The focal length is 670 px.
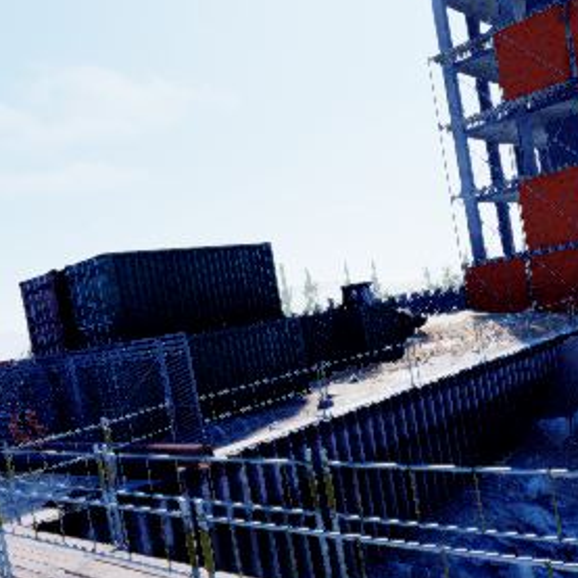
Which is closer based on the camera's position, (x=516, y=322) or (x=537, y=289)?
(x=516, y=322)

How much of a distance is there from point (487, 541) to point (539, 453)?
17.8ft

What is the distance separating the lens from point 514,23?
35136 millimetres

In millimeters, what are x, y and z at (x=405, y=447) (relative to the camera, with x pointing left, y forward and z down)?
(-3323, 18252, 4480)

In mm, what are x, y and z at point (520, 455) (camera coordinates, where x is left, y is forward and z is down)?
(-7992, 22054, 5759)

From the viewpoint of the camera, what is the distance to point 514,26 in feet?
115

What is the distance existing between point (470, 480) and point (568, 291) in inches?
688

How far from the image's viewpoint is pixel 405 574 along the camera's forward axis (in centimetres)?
1627

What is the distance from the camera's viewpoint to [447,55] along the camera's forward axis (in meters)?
38.8

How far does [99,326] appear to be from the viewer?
19.3 metres

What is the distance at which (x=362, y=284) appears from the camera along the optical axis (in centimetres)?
3223

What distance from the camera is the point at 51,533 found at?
11.2 metres

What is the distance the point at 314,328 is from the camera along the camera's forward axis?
2474 centimetres

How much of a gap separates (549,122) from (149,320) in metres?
30.7

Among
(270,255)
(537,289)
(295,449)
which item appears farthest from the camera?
(537,289)

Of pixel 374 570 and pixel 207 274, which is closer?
pixel 374 570

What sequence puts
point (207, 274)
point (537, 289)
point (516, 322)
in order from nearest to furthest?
point (207, 274) < point (516, 322) < point (537, 289)

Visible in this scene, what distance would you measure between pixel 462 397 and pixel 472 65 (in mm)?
26318

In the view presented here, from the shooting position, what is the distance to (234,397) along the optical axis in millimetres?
19095

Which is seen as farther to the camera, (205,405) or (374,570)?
(205,405)

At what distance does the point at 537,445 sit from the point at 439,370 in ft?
14.7

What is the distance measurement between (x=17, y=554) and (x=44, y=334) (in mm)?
13002

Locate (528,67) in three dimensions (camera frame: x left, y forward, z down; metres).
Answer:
(-12.57, 34.74, -11.37)
